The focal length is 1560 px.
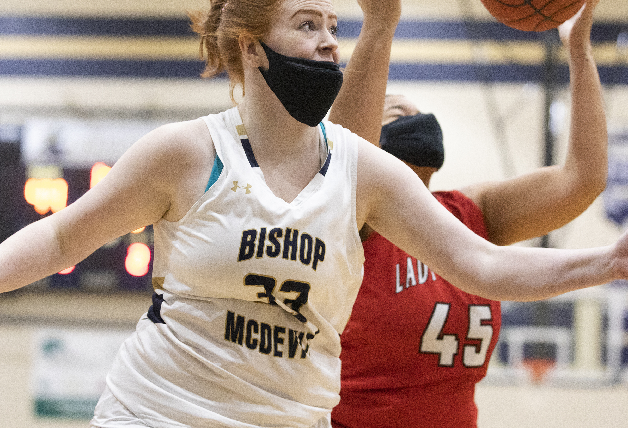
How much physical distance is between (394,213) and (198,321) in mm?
583

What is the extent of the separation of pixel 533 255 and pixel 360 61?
144cm

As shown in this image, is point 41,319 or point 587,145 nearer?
point 587,145

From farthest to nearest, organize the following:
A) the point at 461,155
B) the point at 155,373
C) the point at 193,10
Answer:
1. the point at 461,155
2. the point at 193,10
3. the point at 155,373

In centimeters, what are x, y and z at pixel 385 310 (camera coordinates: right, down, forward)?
(22, 30, 487)

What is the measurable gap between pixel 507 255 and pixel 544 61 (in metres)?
11.0

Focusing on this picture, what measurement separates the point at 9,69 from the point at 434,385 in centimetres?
1236

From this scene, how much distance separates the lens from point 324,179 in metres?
3.71

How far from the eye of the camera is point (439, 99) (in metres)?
15.5

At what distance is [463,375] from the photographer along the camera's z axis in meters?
4.96

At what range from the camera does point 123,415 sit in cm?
353

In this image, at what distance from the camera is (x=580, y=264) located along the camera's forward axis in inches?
129

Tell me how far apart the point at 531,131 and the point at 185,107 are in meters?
3.50

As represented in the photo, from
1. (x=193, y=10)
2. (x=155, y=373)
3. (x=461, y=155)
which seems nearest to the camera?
(x=155, y=373)

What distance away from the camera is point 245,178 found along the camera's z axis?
3.61 metres

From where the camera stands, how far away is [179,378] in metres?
3.52

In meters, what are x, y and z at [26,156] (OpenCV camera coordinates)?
(-2.74, -0.55, 14.83)

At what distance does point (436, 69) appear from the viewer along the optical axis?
616 inches

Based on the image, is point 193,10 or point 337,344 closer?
point 337,344

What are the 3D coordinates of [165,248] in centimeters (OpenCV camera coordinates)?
(-36, 8, 375)

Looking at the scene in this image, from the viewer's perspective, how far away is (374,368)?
16.1 feet

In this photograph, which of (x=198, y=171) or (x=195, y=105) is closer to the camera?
(x=198, y=171)

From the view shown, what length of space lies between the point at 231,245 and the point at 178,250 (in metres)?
0.17
